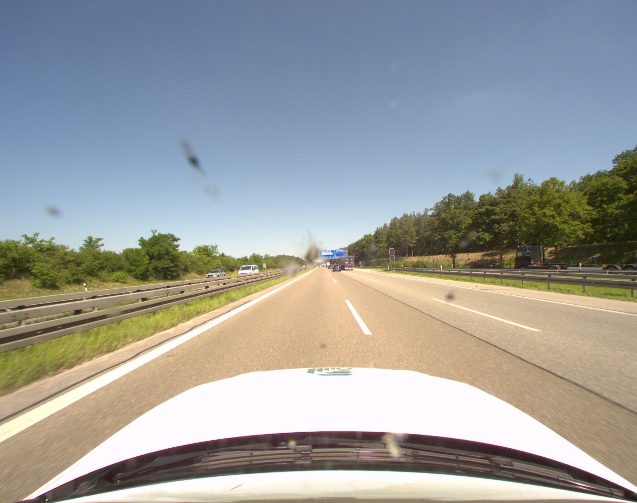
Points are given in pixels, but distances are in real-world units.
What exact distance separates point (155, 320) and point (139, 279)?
48.8m

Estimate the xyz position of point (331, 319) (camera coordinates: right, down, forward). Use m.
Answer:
(0.36, 1.87, 7.56)

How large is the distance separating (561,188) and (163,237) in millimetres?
66281

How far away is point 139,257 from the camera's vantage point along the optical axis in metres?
46.8

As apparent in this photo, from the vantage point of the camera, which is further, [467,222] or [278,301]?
[467,222]

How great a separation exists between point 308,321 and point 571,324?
20.7 ft

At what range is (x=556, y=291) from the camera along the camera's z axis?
43.5 feet

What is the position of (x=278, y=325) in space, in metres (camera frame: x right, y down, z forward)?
(-0.98, 1.85, 6.94)

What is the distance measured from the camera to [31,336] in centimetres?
436

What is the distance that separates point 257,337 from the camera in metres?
5.84

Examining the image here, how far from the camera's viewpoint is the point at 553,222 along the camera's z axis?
37457 millimetres

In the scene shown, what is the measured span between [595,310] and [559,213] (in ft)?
129

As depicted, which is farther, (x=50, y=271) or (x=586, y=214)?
(x=586, y=214)

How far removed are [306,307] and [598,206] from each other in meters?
51.8

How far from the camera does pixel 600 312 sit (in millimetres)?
7710

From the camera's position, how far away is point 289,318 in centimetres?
784

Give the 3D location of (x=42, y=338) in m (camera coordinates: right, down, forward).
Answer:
(-4.33, 1.36, 4.44)

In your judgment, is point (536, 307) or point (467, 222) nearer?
point (536, 307)

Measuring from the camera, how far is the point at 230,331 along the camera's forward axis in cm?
651

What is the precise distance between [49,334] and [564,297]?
1580 cm

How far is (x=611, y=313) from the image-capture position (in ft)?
24.9

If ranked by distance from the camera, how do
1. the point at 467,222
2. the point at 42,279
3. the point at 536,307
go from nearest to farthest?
the point at 536,307
the point at 42,279
the point at 467,222

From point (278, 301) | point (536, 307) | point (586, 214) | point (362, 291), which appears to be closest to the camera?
point (536, 307)
